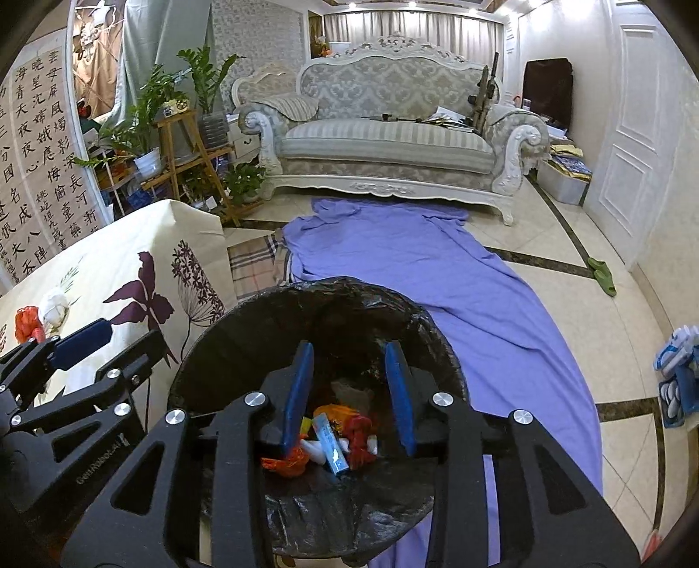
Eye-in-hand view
<question>How far apart, point to point, are the surface at [529, 83] and the surface at [551, 303]?
a: 3.403 m
b: 1.855 m
c: 6.244 m</question>
<answer>a</answer>
<question>The surface at [551, 303]: more than 0.4 m from the lens or not?
a: No
b: Yes</question>
<answer>b</answer>
<question>Which is nearest the camera out of the surface at [444, 308] and the surface at [529, 83]?
a: the surface at [444, 308]
b: the surface at [529, 83]</question>
<answer>a</answer>
<question>Range to the surface at [195, 83]?
a: 0.304 m
b: 0.173 m
c: 0.947 m
d: 0.537 m</question>
<answer>c</answer>
<question>Depth comparison between the surface at [453, 203] and the surface at [423, 368]: which is farther?
a: the surface at [423, 368]
b: the surface at [453, 203]</question>
<answer>b</answer>
<question>Estimate the distance between the camera and the surface at [167, 373].
a: 0.212 m
b: 0.105 m</question>
<answer>a</answer>
<question>If you measured straight from the surface at [195, 83] to the surface at [444, 308] with a ruler, what would you get?
a: 1.634 m
b: 3.362 m</question>
<answer>a</answer>
